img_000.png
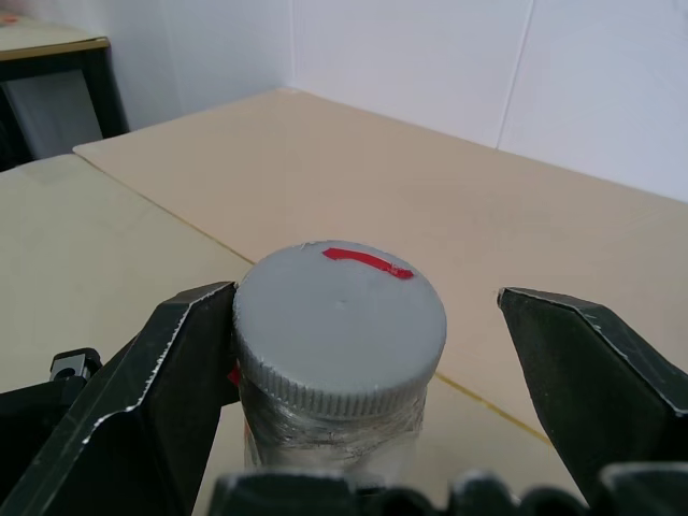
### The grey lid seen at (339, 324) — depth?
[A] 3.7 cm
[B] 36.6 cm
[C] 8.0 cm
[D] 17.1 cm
[C] 8.0 cm

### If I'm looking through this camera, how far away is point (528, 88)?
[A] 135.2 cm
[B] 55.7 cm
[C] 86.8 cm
[B] 55.7 cm

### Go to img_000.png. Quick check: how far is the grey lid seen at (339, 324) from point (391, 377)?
1.4 cm

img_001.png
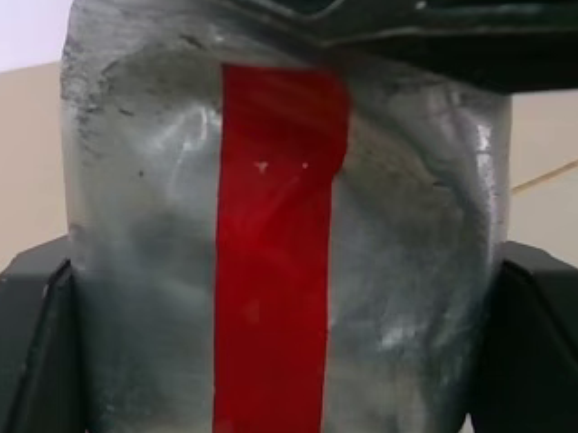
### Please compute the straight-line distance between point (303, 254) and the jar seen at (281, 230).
0.3 cm

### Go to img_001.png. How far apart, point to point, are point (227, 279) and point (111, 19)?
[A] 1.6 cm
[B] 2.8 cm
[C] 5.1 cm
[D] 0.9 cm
[B] 2.8 cm

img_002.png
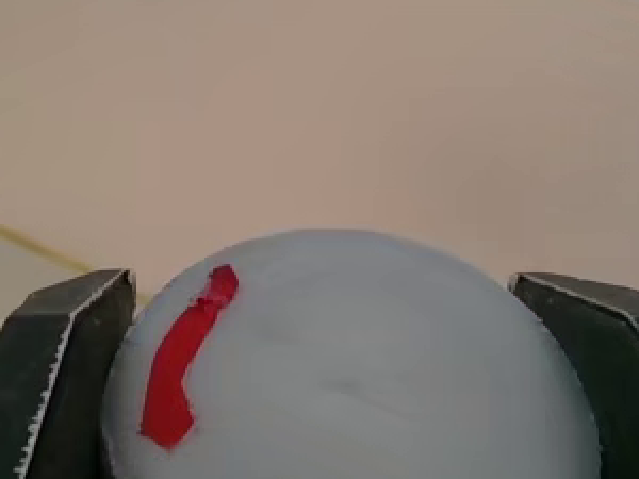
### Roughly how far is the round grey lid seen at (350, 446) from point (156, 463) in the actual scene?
1.7 cm

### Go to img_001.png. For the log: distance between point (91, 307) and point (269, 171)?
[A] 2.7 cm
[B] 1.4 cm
[A] 2.7 cm

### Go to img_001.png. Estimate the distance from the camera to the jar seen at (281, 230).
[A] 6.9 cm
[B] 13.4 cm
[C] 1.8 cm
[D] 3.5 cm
[A] 6.9 cm

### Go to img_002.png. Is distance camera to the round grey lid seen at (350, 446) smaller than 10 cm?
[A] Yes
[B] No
[A] Yes

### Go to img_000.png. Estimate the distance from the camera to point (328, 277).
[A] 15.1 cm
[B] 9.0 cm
[B] 9.0 cm

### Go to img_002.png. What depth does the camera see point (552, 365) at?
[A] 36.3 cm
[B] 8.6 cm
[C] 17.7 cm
[B] 8.6 cm

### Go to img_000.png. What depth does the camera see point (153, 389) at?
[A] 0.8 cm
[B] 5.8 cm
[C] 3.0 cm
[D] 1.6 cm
[B] 5.8 cm

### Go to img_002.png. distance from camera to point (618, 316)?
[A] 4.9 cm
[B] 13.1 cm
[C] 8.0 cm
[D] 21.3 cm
[C] 8.0 cm

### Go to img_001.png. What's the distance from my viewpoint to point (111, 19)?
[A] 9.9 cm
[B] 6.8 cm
[B] 6.8 cm

